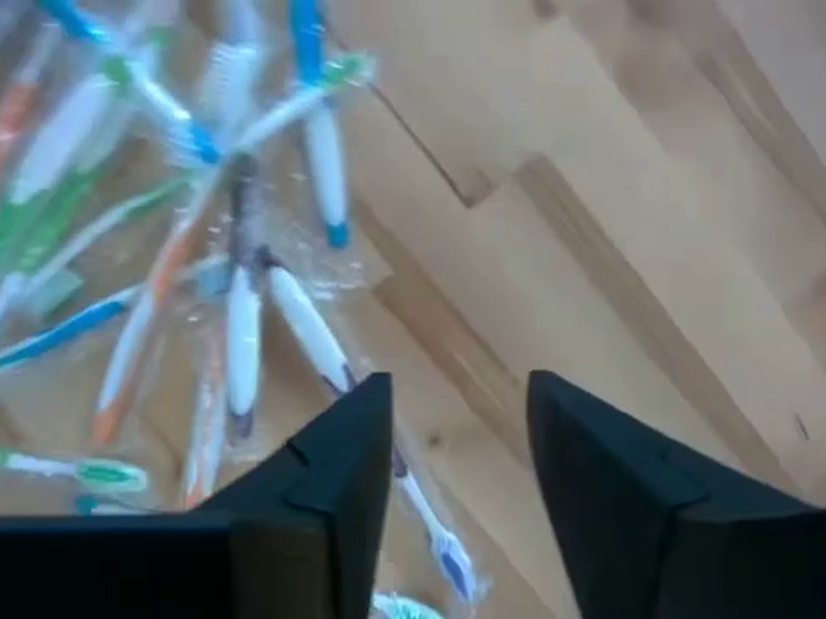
In image space, the end effector points at the blue-bristled toothbrush near (x=186, y=131) after moving up.
Seen from the camera, the blue-bristled toothbrush near (x=186, y=131) lies at a depth of 22 centimeters.
The sideways correction needed to align the end effector with the blue-bristled toothbrush near (x=186, y=131) is 10 centimeters to the left.
